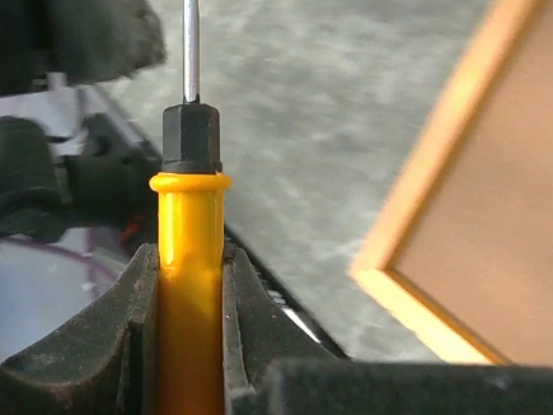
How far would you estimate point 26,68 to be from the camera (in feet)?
0.632

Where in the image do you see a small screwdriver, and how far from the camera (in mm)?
[191, 217], 121 mm

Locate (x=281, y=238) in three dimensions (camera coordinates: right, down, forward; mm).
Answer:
(2, 20, 368)

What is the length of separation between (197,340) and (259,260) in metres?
0.266

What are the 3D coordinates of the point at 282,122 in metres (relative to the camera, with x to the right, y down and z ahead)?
(0.003, -0.056, 0.367)

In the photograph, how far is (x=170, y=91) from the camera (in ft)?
1.502

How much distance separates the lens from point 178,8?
450 mm

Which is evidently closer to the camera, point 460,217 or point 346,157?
point 460,217

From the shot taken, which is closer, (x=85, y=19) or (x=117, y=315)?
(x=117, y=315)

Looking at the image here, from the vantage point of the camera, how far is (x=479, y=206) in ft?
0.880

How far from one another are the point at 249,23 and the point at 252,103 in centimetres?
5.9

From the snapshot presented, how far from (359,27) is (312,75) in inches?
1.65

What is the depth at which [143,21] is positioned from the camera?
0.480ft

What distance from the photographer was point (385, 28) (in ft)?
1.028

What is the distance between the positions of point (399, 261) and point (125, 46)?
0.628 feet

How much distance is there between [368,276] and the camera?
299 millimetres

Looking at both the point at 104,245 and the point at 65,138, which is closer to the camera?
the point at 104,245

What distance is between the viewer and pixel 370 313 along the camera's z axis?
320 mm
